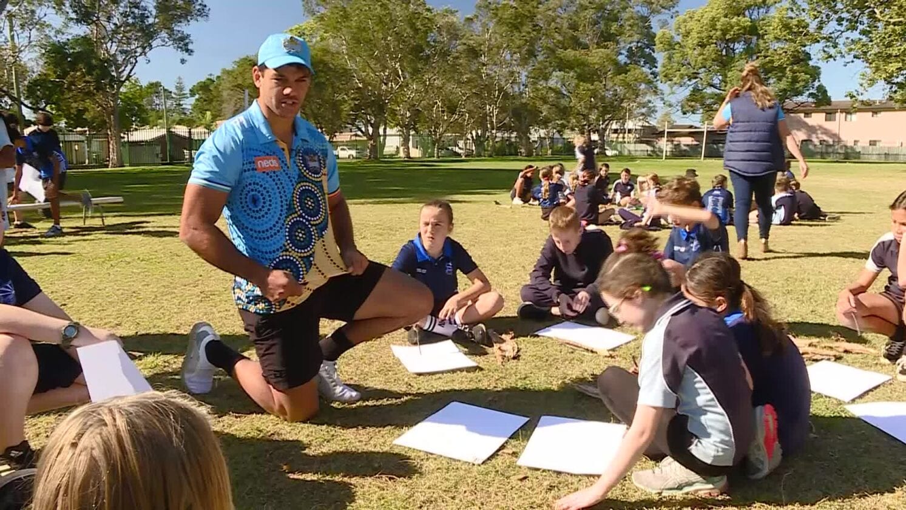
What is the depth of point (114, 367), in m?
1.97
